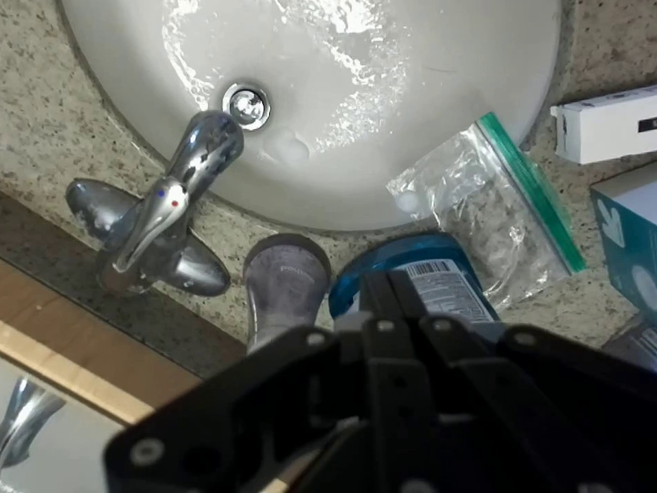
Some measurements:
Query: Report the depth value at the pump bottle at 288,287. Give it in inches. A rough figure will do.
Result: ~16 in
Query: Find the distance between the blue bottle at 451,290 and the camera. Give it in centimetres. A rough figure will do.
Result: ~35 cm
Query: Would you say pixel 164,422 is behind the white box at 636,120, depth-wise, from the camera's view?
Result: Nope
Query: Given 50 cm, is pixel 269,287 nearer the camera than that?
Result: Yep
